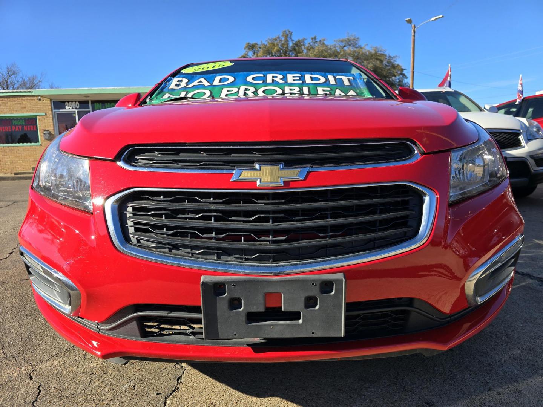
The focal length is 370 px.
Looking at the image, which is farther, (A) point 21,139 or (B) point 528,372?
(A) point 21,139

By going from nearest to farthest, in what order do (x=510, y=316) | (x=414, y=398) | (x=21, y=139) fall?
(x=414, y=398) < (x=510, y=316) < (x=21, y=139)

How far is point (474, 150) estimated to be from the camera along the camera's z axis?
1.51 metres

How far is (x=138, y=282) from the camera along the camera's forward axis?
1.30 metres

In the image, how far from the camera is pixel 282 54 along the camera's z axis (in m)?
29.7

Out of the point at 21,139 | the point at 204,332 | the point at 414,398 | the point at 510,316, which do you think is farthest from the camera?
the point at 21,139

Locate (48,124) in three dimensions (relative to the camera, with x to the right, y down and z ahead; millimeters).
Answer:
(-9261, -3280, 15570)

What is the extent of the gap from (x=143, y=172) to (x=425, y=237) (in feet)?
3.38

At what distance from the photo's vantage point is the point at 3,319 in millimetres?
2250

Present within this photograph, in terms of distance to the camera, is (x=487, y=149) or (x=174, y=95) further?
(x=174, y=95)

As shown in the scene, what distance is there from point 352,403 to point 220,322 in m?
0.68

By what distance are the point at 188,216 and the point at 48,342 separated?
131 cm

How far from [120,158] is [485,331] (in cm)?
203

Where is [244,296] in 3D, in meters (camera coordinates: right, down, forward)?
(-0.09, 0.31, 1.25)

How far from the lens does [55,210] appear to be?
1.44 meters

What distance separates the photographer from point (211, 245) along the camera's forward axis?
4.32 ft

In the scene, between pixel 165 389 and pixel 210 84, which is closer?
pixel 165 389

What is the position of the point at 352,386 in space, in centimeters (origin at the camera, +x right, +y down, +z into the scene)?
(35, 79, 162)

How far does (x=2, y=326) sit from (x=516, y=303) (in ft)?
10.1

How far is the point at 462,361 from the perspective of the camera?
1.78 meters

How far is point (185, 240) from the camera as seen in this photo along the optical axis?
1.33 meters

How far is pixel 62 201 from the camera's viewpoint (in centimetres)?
145

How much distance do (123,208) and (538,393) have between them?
180cm
